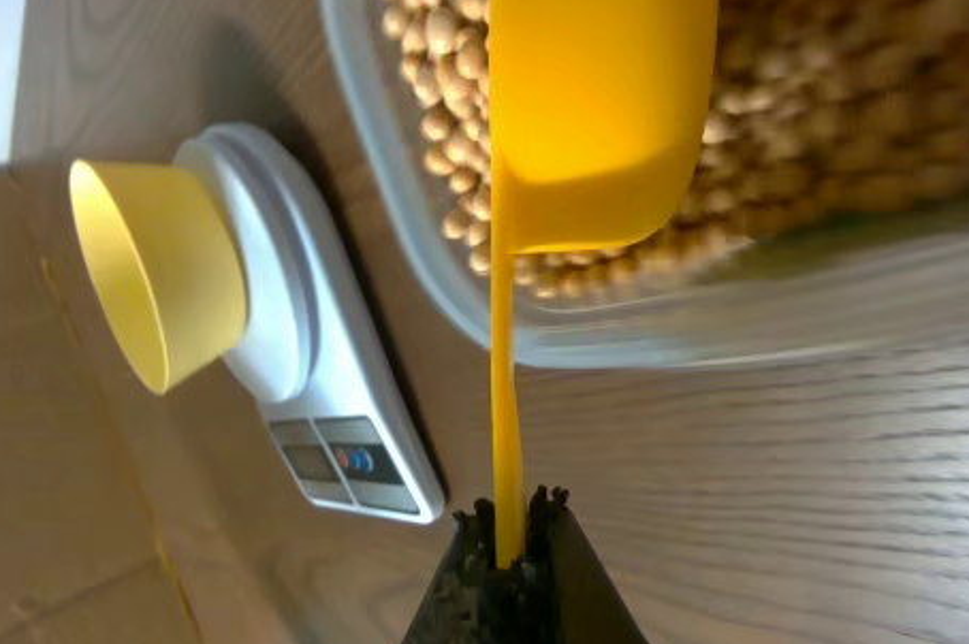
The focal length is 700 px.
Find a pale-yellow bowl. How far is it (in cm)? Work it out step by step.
Position in the image: (165, 265)
Edge pixels: (124, 165), (204, 365)
Size in pixels = √((204 - 124)² + (365 - 165)²) = 215 px
Real size ≈ 9.9 cm
Depth = focal length · real size / size in pixels = 700 · 9.9 / 215 = 32.2 cm
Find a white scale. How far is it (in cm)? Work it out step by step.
Position in the image: (306, 357)
Edge pixels: (213, 129), (370, 514)
Size in pixels = √((370 - 213)² + (514 - 129)²) = 416 px
Real size ≈ 21.4 cm
Depth = focal length · real size / size in pixels = 700 · 21.4 / 416 = 36.0 cm
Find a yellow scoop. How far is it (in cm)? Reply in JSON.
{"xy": [600, 1], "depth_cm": 9.4}
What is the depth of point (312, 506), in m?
0.486
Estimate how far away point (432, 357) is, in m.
0.308
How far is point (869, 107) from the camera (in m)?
0.110
